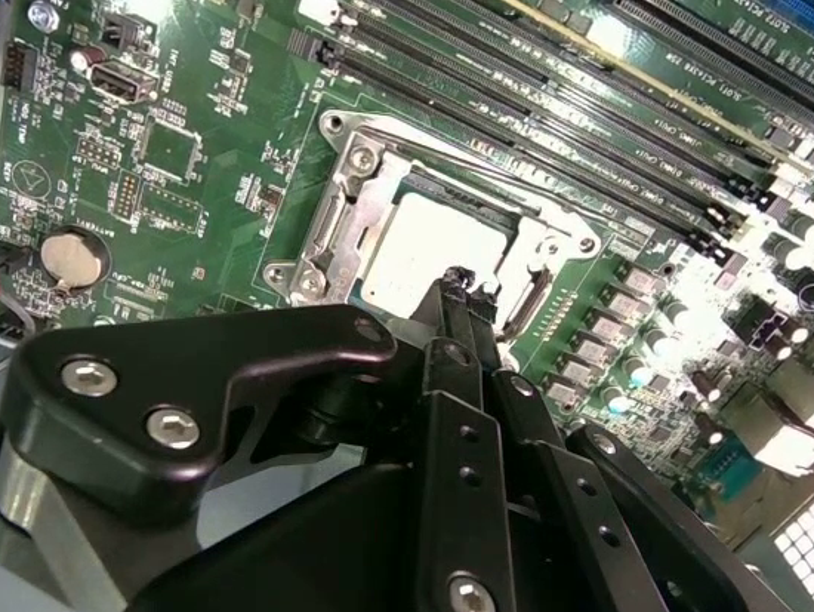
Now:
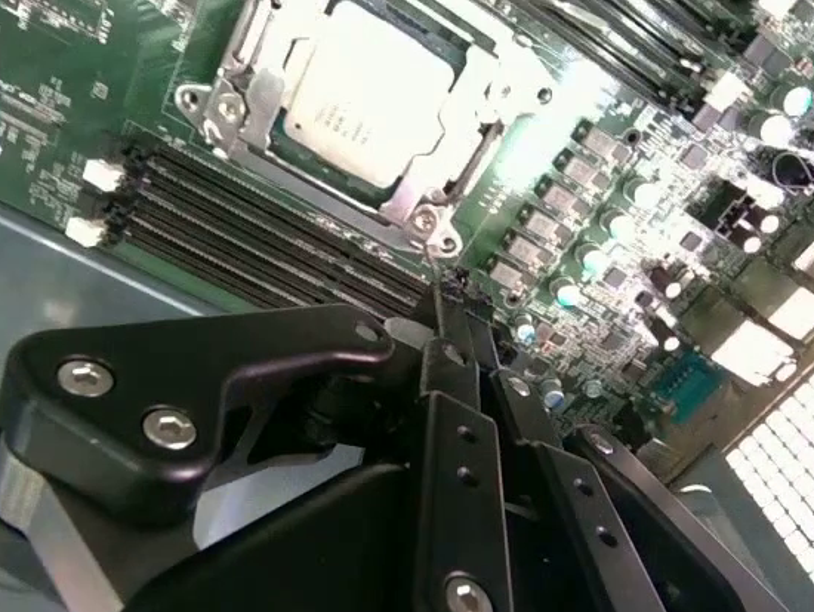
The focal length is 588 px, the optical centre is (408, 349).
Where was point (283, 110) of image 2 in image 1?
[359, 280]
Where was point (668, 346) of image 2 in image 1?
[712, 440]
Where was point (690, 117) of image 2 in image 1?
[721, 263]
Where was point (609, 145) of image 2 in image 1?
[648, 283]
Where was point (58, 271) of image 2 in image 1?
hidden
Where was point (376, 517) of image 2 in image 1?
on the gripper
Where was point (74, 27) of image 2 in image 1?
[177, 228]
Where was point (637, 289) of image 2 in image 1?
[680, 390]
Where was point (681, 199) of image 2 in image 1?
[716, 315]
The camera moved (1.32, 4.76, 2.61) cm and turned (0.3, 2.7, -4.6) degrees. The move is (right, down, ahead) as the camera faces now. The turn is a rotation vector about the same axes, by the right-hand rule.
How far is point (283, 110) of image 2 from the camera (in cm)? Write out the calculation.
In image 1: (359, 280)
Lens distortion: small
Without the rotation = (359, 280) rotated by (-0.3, -2.7, 4.6) degrees = (337, 278)
Parallax in y = 278 - 110 = 168 px
Pixels from centre = 278 - 349 = -71 px
Depth = (focal length * move down - pixels from centre * move ahead) / parallax = (588 * 4.76 - (-71) * 2.61) / 168 = (2798.88 - (-185.31)) / 168 = 2984.19 / 168 = 17.8 cm
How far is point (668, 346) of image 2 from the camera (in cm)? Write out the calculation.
In image 1: (712, 440)
Lens distortion: small
Without the rotation = (712, 440) rotated by (-0.3, -2.7, 4.6) degrees = (670, 464)
Parallax in y = 464 - 346 = 118 px
Pixels from centre = 464 - 349 = 115 px
Depth = (focal length * move down - pixels from centre * move ahead) / parallax = (588 * 4.76 - 115 * 2.61) / 118 = (2798.88 - 300.15) / 118 = 2498.73 / 118 = 21.2 cm
